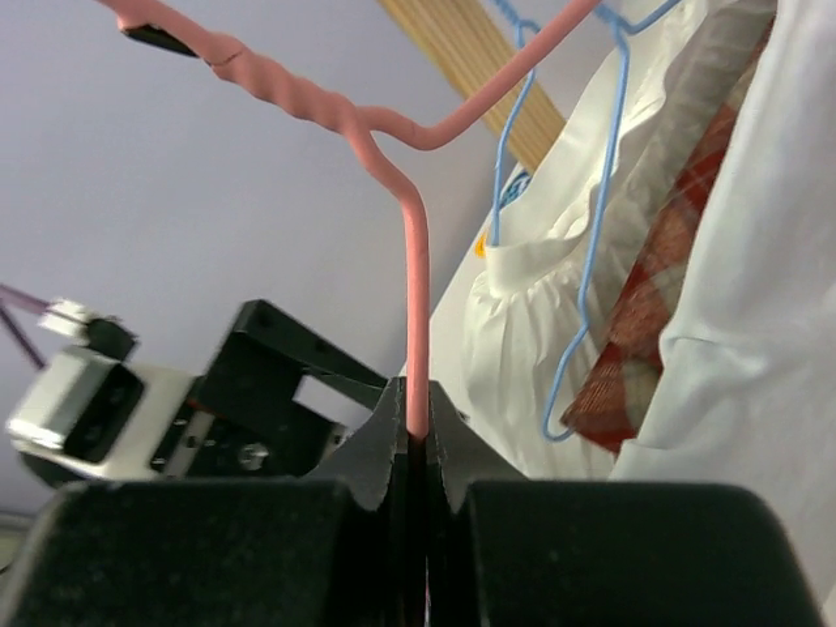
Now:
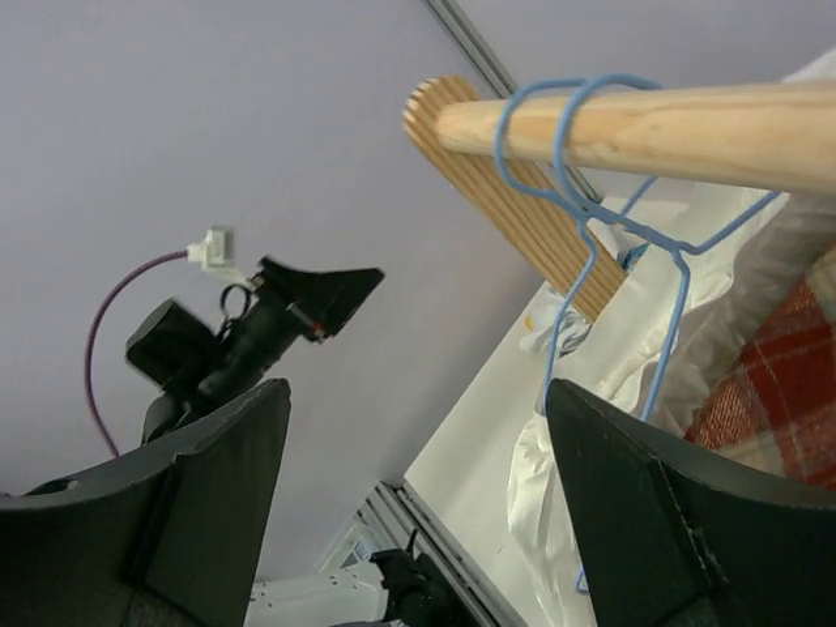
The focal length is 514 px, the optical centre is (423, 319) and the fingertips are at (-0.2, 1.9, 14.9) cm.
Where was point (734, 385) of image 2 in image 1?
[675, 208]
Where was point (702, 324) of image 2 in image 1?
[637, 159]
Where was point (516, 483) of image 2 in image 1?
[472, 338]
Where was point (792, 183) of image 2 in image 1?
out of view
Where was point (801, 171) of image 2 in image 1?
out of view
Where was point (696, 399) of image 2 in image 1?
[638, 241]
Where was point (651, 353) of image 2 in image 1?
[592, 198]
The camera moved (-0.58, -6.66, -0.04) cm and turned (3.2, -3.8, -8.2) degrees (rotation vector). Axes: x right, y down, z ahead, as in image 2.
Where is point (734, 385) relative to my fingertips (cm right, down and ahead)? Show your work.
Same point in image 1: (675, 208)
Lens distortion: small
With the camera's turn undone = (675, 208) rotated by (-3.2, 3.8, 8.2) degrees = (728, 275)
Disparity in y = 275 − 385 = -110 px
Pixels from centre = 275 − 319 = -44 px
Depth = (focal length × move down − pixels from centre × move ahead) ÷ disparity = (514 × (-6.66) − (-44) × (-0.04)) ÷ (-110) = (-3423.24 − 1.76) ÷ (-110) = -3425 ÷ (-110) = 31.1 cm
Right of the camera ≈ 19.1 cm
Down from the camera ≈ 4.1 cm
From the fingertips = (right, down, depth) − fingertips = (19.1, 4.1, 31.1) − (-0.2, 1.9, 14.9) = (19.3, 2.2, 16.2) cm
Between the fingers? no
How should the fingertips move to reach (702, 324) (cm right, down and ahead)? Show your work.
Same point in image 1: (637, 159)
Lens distortion: small
With the camera's turn undone = (637, 159) rotated by (-3.2, 3.8, 8.2) degrees = (694, 220)
Disparity in y = 220 − 324 = -104 px
Pixels from centre = 220 − 319 = -99 px
Depth = (focal length × move down − pixels from centre × move ahead) ÷ disparity = (514 × (-6.66) − (-99) × (-0.04)) ÷ (-104) = (-3423.24 − 3.96) ÷ (-104) = -3427.2 ÷ (-104) = 33.0 cm
Right of the camera ≈ 18.2 cm
Down from the camera ≈ 0.4 cm
From the fingertips = (right, down, depth) − fingertips = (18.2, 0.4, 33.0) − (-0.2, 1.9, 14.9) = (18.4, -1.5, 18.1) cm
Between the fingers? no
